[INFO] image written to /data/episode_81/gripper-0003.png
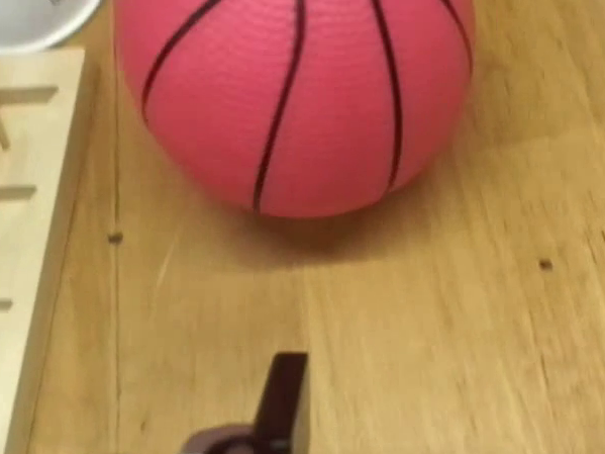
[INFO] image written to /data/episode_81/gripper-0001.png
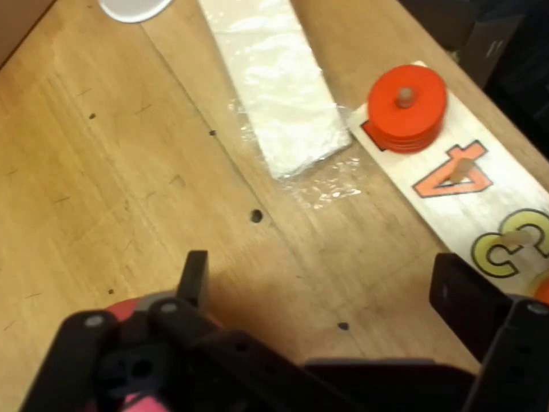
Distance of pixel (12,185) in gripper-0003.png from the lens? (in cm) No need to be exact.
~31 centimeters
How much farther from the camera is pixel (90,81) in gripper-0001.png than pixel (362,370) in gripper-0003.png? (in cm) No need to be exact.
7 centimeters
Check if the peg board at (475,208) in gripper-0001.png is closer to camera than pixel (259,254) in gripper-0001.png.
yes
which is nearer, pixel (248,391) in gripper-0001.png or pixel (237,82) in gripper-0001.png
pixel (248,391) in gripper-0001.png
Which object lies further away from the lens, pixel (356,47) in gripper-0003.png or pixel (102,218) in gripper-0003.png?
pixel (102,218) in gripper-0003.png
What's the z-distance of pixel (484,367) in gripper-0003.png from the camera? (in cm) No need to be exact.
~26 centimeters
